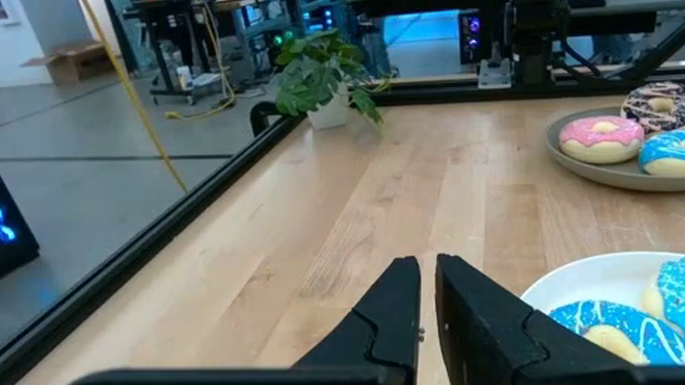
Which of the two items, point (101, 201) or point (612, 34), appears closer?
point (612, 34)

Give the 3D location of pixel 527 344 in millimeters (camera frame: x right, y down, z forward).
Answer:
(26, 21, 62)

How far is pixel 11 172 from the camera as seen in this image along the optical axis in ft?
10.990

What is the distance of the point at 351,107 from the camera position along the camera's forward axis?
0.694 m

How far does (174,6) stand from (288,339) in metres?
4.148

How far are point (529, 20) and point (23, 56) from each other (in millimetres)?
6123

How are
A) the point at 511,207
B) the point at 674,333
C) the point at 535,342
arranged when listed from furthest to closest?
1. the point at 511,207
2. the point at 674,333
3. the point at 535,342

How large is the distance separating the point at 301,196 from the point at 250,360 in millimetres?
229

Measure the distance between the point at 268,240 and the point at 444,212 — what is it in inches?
6.67

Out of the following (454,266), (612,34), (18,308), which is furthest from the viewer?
(18,308)

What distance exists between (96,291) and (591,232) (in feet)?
1.365

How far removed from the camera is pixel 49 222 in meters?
2.538

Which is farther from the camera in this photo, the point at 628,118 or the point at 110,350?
the point at 628,118

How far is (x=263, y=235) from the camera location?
45.0 centimetres

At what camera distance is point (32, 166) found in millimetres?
3376

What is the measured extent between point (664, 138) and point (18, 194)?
342.7 centimetres

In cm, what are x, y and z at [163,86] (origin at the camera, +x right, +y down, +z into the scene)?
(-168.6, -100.6, 443.8)

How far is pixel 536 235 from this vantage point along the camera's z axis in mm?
372

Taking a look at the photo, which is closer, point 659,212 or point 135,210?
point 659,212

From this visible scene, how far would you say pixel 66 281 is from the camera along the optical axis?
1988 mm

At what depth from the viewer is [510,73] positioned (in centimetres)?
71.3

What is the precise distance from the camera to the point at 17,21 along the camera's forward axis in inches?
200.89

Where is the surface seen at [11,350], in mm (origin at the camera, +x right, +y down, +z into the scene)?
(-230, 111, 337)
